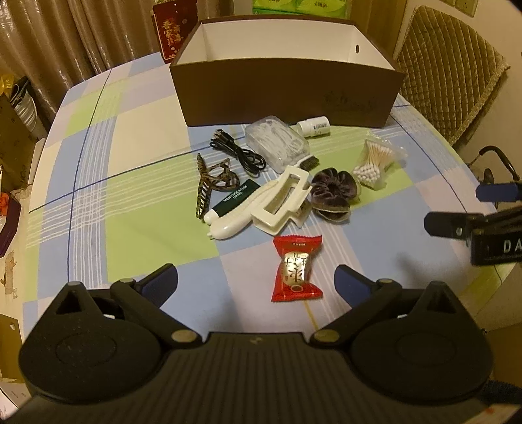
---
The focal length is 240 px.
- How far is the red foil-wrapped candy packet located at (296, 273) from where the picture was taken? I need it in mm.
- 234 mm.
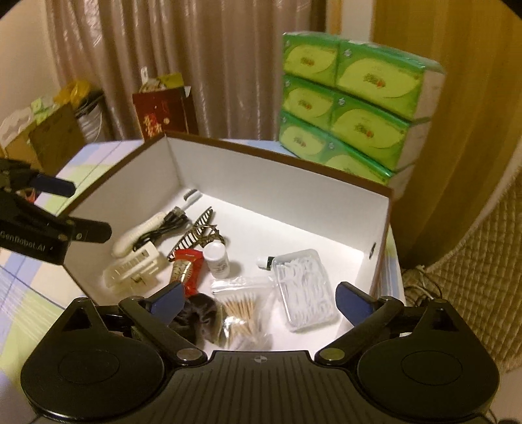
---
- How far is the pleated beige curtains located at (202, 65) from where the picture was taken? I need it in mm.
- 1068 mm.
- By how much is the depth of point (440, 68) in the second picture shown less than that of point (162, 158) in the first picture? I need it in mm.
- 140 mm.
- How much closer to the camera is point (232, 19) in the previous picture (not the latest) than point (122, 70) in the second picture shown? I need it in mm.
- 658 mm.
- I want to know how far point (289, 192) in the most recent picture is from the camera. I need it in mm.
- 312 mm.
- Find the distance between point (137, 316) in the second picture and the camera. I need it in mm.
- 73 mm.
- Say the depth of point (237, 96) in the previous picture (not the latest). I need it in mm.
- 333 mm.
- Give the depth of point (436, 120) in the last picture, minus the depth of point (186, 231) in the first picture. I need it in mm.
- 121 mm.
